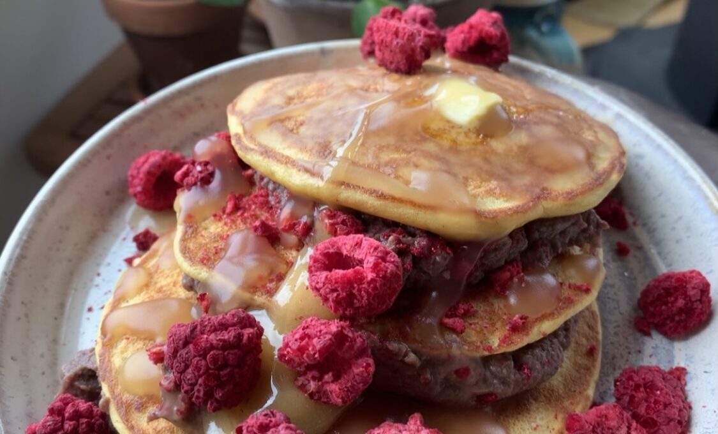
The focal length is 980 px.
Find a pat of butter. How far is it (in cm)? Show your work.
Location: (464, 101)
Edge pixels: (434, 96), (495, 106)
Size in the image = sqrt((495 - 434)^2 + (106 - 96)^2) = 62 px
Real size: about 1.5 cm
Depth = focal length * real size / size in the image = 980 * 1.5 / 62 = 23.7 cm
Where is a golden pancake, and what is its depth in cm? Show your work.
Location: (426, 149)
Edge pixels: (230, 123), (621, 172)
Size in the image = sqrt((621 - 230)^2 + (172 - 123)^2) = 394 px
Real size: about 9.3 cm
Depth = focal length * real size / size in the image = 980 * 9.3 / 394 = 23.1 cm
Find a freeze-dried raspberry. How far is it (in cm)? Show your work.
Location: (214, 359)
Edge pixels: (179, 388), (258, 323)
Size in the image = sqrt((258 - 179)^2 + (388 - 323)^2) = 102 px
Real size: about 2.2 cm
Depth = focal length * real size / size in the image = 980 * 2.2 / 102 = 21.1 cm
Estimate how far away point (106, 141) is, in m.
0.281
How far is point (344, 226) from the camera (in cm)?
21.6
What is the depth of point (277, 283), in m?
0.221
